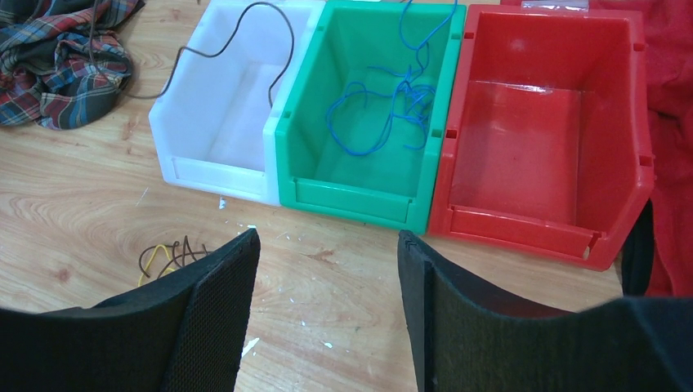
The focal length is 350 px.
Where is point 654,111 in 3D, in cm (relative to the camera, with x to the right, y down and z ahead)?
(25.2, -6.7, 28.1)

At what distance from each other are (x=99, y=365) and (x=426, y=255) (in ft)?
0.29

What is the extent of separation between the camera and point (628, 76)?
232mm

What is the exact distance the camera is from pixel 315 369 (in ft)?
0.88

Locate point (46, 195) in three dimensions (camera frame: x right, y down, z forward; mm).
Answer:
(-331, 2, 388)

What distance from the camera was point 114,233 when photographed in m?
0.35

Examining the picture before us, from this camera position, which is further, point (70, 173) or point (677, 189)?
point (70, 173)

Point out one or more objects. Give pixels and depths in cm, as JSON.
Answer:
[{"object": "green bin", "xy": [351, 200], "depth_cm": 27.1}, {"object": "white bin", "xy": [212, 175], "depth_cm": 30.6}]

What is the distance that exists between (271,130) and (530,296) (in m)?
0.23

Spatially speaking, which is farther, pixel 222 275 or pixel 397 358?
pixel 397 358

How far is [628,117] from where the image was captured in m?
0.22

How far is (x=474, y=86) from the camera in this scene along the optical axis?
1.098ft

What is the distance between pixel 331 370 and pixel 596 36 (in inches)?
12.73

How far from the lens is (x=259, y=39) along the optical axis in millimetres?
364

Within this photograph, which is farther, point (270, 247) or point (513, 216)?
point (270, 247)

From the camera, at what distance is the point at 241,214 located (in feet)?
1.09

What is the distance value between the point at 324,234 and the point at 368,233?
0.04m

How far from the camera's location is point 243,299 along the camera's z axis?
0.408 ft
